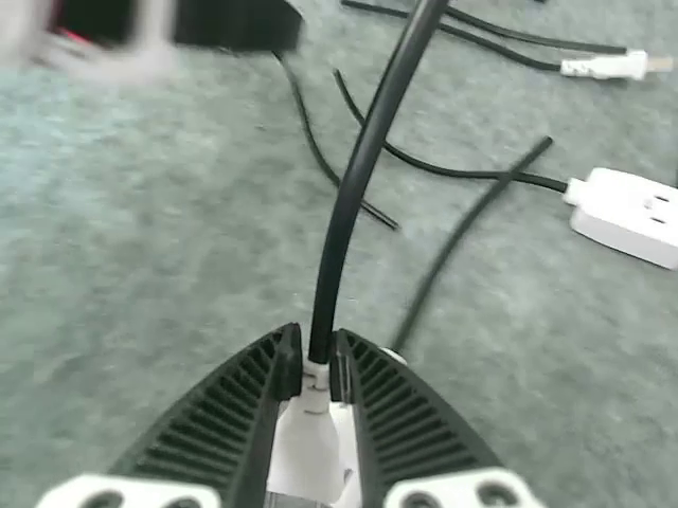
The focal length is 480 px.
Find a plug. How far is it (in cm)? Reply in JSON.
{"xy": [625, 211], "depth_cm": 21.0}
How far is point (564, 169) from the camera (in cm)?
24.2
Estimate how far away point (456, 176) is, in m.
0.233
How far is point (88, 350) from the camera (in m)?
0.188
